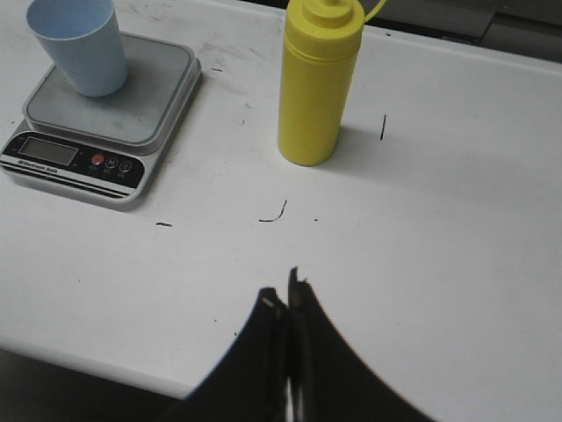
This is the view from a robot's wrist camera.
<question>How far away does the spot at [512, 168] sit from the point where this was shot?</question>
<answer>About 47.1 cm</answer>
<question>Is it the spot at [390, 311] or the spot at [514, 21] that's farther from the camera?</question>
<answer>The spot at [514, 21]</answer>
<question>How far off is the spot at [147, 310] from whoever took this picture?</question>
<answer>About 37.8 cm</answer>
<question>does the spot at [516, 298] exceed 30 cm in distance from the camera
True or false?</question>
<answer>True</answer>
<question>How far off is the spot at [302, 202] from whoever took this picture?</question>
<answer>About 43.9 cm</answer>
